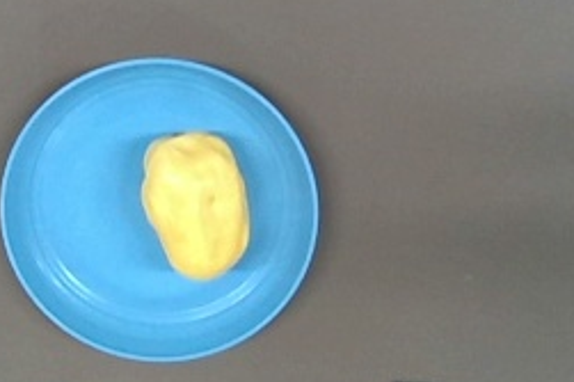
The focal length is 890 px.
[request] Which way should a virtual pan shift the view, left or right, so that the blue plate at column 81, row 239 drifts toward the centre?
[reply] left
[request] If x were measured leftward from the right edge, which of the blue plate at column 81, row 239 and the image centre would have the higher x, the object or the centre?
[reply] the object
